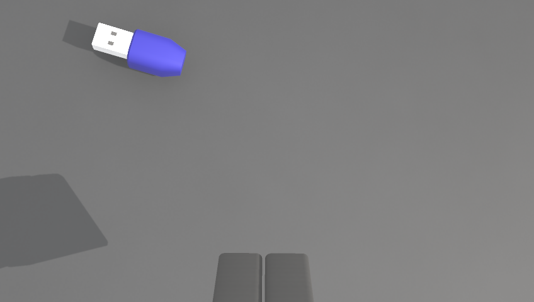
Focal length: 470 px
| required lateral move for the plug | left |
| tip-to-point at (283, 26) offset | right: 0.7 cm / up: 4.3 cm / forward: 9.6 cm |
| vertical aim offset for the plug, gripper frame | up: 4.2 cm |
| the plug axial distance ahead of gripper | 6.6 cm |
| estimated depth of the point at (258, 94) | 17.5 cm |
| finger-to-point at (196, 135) gap | 7.0 cm |
| sideways and up-down gripper shift to the point at (258, 94) | left: 0.2 cm / up: 2.2 cm |
